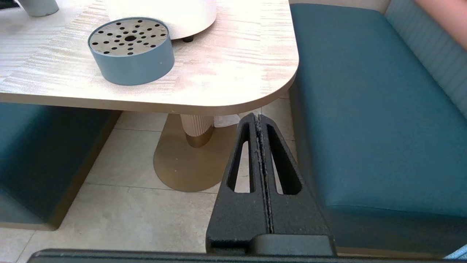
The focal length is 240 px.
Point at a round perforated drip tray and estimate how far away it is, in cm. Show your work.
Pixel: (132, 35)
Opposite edges: (89, 43), (167, 31)
Span in the image = sqrt((167 - 89)^2 + (43 - 31)^2) = 79 px
Real span: about 11.6 cm
Depth = focal length * real span / span in the image = 240 * 11.6 / 79 = 35.2 cm
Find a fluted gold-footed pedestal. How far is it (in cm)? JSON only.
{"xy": [193, 149], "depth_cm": 119.3}
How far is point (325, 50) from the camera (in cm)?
100.7
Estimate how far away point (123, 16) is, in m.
0.403
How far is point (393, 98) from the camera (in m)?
0.812
